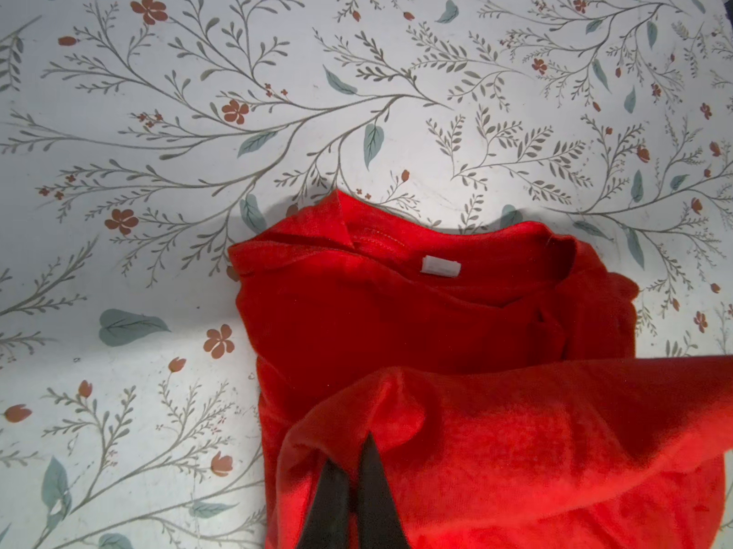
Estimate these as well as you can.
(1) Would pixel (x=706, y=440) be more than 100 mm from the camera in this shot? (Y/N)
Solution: Y
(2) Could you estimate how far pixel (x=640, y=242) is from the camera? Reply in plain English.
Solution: The depth at pixel (x=640, y=242) is 283 mm.
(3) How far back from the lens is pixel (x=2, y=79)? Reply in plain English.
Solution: The distance between the camera and pixel (x=2, y=79) comes out to 153 mm.
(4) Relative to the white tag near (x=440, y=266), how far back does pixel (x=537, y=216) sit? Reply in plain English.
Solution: Pixel (x=537, y=216) is farther from the camera than the white tag near (x=440, y=266) by 44 mm.
